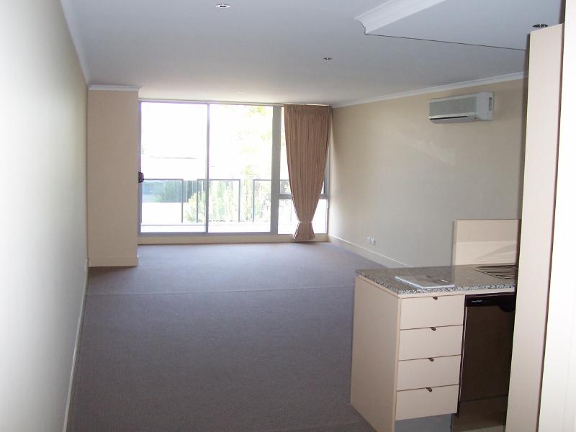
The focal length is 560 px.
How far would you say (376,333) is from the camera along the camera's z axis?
3.14m

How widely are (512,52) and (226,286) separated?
388 cm

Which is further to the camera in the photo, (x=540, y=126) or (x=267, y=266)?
(x=267, y=266)

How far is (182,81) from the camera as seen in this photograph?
272 inches

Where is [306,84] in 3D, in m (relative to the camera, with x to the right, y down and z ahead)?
(0.23, -1.64, 7.02)

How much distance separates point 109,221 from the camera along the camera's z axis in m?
7.49

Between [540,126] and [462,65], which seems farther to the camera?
[462,65]

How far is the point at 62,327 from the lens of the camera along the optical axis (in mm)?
3070

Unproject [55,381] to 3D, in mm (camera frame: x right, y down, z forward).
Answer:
(-1094, 776, 2645)

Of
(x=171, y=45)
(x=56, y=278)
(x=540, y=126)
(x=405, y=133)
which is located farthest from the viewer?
(x=405, y=133)

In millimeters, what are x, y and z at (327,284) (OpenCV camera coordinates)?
(471, 826, 6766)

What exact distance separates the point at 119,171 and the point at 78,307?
3.13m

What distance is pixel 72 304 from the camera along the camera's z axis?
3.92 metres

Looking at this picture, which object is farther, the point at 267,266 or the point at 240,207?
the point at 240,207

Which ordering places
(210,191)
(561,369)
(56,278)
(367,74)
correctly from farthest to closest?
1. (210,191)
2. (367,74)
3. (56,278)
4. (561,369)

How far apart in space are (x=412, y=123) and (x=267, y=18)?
400 cm

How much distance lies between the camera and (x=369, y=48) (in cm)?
464

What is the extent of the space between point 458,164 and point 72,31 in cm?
429

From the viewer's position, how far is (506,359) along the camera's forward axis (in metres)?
3.23

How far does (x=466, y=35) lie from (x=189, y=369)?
120 inches

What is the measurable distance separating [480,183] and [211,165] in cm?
496

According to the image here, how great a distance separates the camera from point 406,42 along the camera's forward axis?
14.3ft

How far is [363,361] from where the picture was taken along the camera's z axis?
10.8 feet
